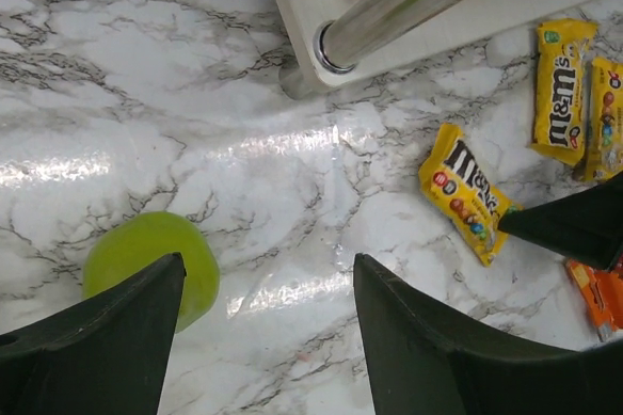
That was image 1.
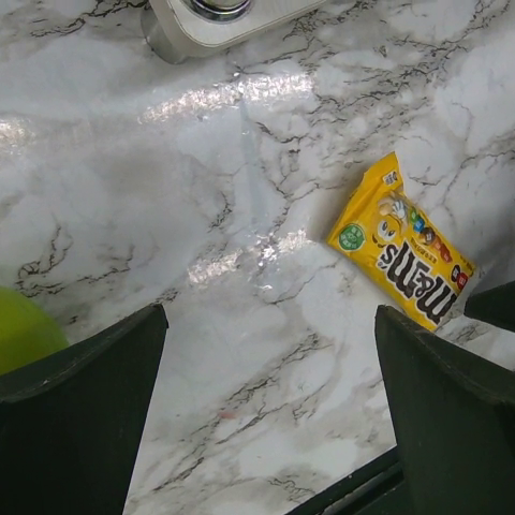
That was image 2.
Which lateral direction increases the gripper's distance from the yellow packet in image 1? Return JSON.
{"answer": "left"}
